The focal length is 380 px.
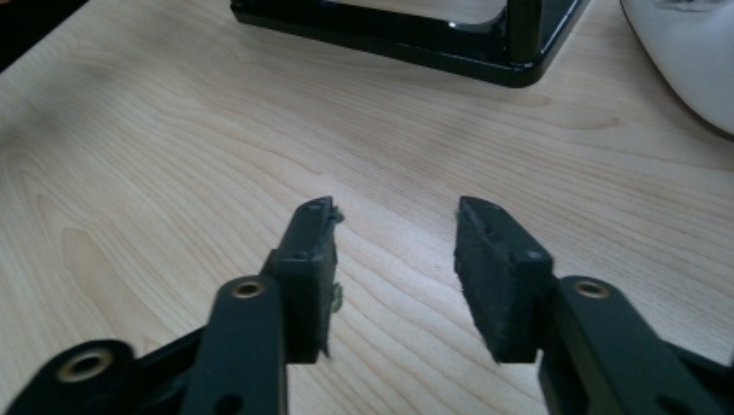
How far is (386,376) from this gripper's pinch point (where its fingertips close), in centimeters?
7.6

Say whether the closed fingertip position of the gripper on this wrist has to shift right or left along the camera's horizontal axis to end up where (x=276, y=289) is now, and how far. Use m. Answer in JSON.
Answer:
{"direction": "left", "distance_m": 0.025}

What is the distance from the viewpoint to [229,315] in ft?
0.21

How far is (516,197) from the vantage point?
175 mm

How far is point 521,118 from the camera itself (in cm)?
19.5

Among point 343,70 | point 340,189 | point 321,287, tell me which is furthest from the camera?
point 343,70

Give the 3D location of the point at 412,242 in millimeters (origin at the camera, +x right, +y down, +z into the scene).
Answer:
(22, 17, 179)

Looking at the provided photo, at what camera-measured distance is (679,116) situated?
17.0 cm

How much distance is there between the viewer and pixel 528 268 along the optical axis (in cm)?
7.0

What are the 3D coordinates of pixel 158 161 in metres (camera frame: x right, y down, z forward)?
(-0.149, -0.033, 0.269)

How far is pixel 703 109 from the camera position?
0.16 meters

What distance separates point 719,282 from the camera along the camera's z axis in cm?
13.6

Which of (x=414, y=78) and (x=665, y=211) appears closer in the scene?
(x=665, y=211)

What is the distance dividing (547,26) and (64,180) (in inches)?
14.00

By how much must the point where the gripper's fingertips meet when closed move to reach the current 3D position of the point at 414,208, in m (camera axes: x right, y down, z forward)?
(0.015, -0.006, 0.076)

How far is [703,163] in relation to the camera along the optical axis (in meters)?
0.16

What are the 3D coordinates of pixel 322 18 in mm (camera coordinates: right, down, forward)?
(-32, -139, 276)

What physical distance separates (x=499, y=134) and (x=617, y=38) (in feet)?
0.28

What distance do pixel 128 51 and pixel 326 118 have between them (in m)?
0.26

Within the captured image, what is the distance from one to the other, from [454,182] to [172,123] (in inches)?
8.72

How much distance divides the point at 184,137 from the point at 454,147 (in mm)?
195

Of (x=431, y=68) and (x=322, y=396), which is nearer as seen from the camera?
(x=322, y=396)

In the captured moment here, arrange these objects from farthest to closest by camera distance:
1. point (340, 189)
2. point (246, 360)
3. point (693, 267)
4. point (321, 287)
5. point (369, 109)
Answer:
point (369, 109) → point (340, 189) → point (693, 267) → point (321, 287) → point (246, 360)

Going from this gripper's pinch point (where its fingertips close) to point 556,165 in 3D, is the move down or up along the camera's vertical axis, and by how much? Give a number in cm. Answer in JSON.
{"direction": "up", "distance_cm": 2.6}

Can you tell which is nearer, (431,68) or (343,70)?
(431,68)

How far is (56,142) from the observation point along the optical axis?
1.066 feet

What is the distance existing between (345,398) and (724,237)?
6.31 inches
